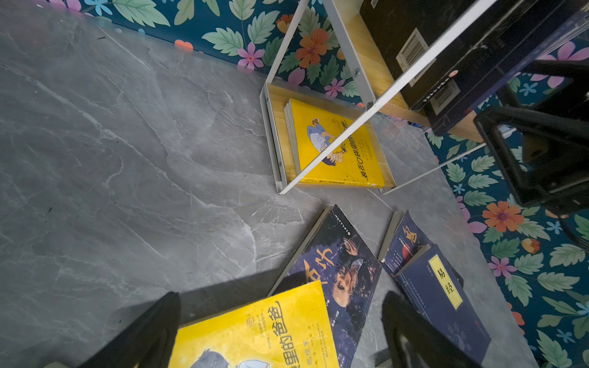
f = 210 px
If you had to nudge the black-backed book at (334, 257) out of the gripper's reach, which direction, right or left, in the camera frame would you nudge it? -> right
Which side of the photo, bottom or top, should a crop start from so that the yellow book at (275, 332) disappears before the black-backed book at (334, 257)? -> bottom
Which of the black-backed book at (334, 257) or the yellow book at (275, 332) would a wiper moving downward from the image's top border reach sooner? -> the black-backed book
